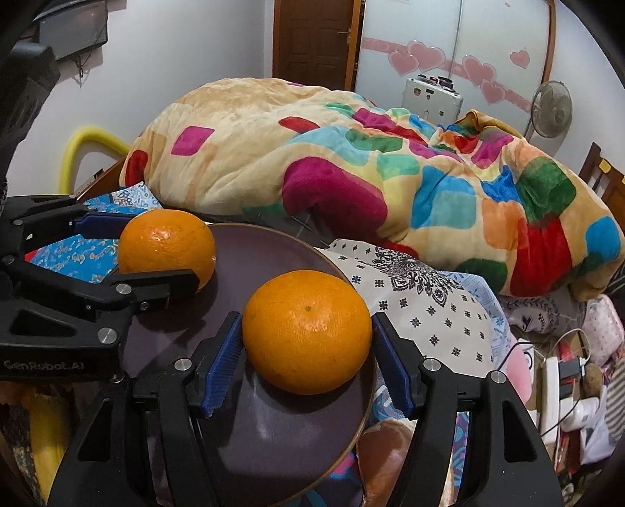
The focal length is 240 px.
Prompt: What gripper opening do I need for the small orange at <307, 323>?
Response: Roughly 2.3 inches

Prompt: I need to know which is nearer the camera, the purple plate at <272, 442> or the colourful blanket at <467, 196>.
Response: The purple plate

